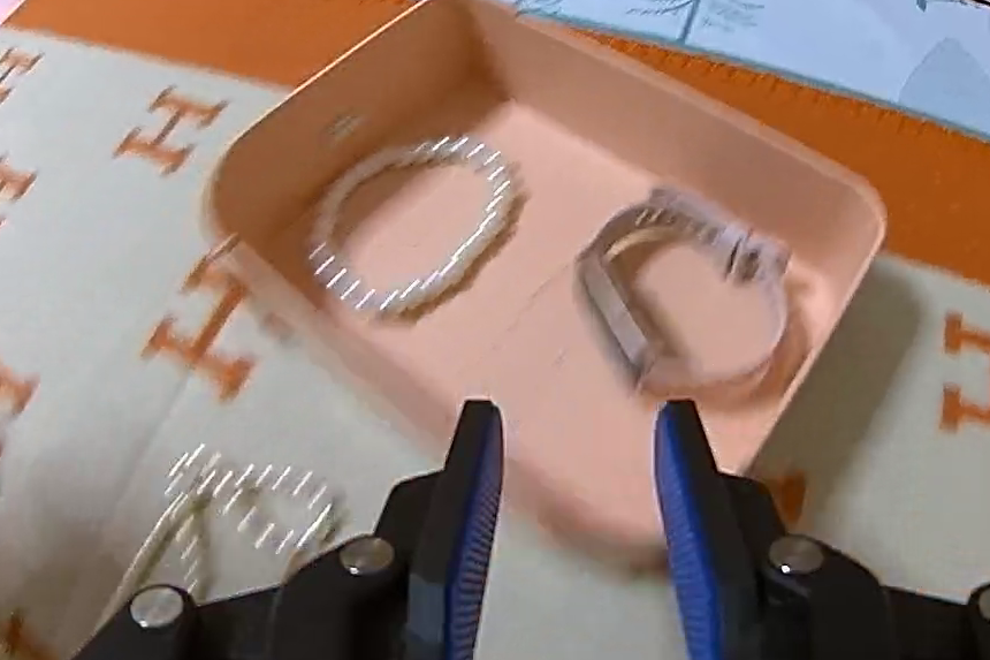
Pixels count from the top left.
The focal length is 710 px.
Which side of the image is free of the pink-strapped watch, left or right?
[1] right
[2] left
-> [2] left
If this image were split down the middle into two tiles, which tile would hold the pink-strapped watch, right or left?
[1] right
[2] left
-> [1] right
